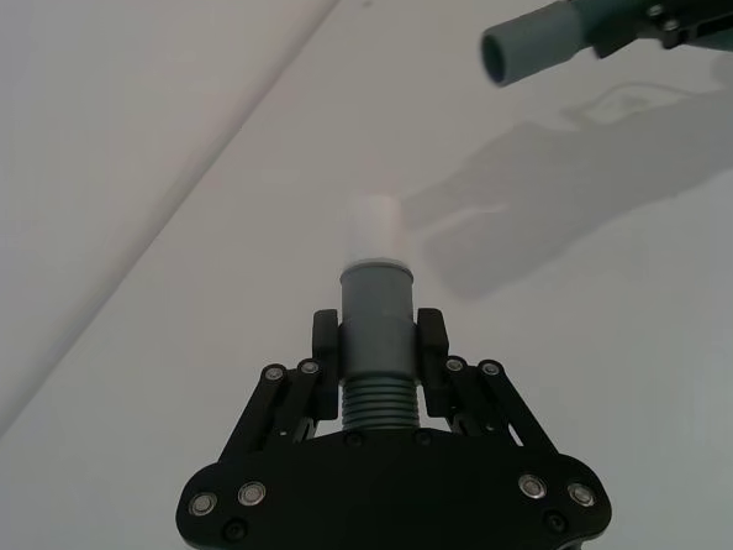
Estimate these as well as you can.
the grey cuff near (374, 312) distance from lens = 0.161 m
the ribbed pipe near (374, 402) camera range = 0.149 m
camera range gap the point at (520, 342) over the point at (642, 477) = 0.044 m
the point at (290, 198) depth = 0.350 m
